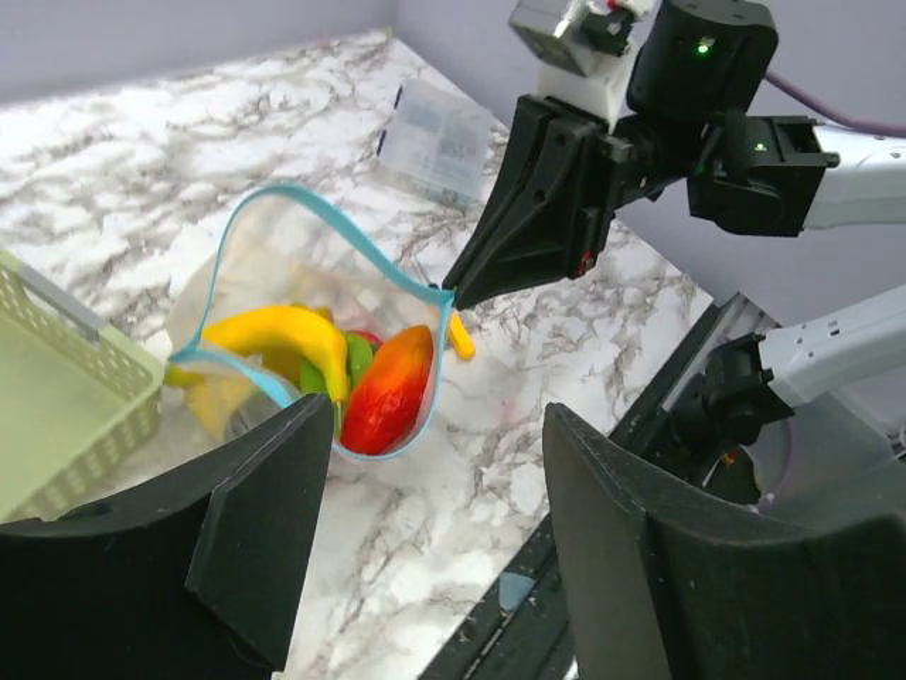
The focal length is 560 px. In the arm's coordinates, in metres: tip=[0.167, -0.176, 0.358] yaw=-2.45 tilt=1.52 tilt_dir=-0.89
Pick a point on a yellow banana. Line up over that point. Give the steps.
Yellow banana: pixel (276, 339)
Where the gripper would land: (303, 636)
Gap right in the image ≈ -0.060 m
Gap up in the image ≈ 0.169 m
Image right, in the arm's axes = (cos(yaw), sin(yaw)) = (cos(-2.45), sin(-2.45)) = (-0.770, -0.638)
Image up, in the arm's axes = (-sin(yaw), cos(yaw)) = (0.638, -0.770)
Move = gap right × image right + gap up × image up = -0.060 × (-0.770, -0.638) + 0.169 × (0.638, -0.770) = (0.154, -0.092) m
Goal = tip + move = (0.167, -0.176) + (0.154, -0.092) = (0.321, -0.268) m
Length of the move = √(0.154² + (-0.092)²) = 0.179 m
Lined up before the move (within 0.02 m)? 0.179 ≥ 0.02, so no
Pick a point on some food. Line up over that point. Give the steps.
Food: pixel (390, 390)
Where the gripper would land: (303, 636)
Gap right in the image ≈ 0.019 m
Gap up in the image ≈ 0.120 m
Image right, in the arm's axes = (cos(yaw), sin(yaw)) = (cos(-2.45), sin(-2.45)) = (-0.770, -0.638)
Image up, in the arm's axes = (-sin(yaw), cos(yaw)) = (0.638, -0.770)
Move = gap right × image right + gap up × image up = 0.019 × (-0.770, -0.638) + 0.120 × (0.638, -0.770) = (0.062, -0.105) m
Goal = tip + move = (0.167, -0.176) + (0.062, -0.105) = (0.229, -0.281) m
Length of the move = √(0.062² + (-0.105)²) = 0.122 m
Lined up before the move (within 0.02 m)? 0.122 ≥ 0.02, so no
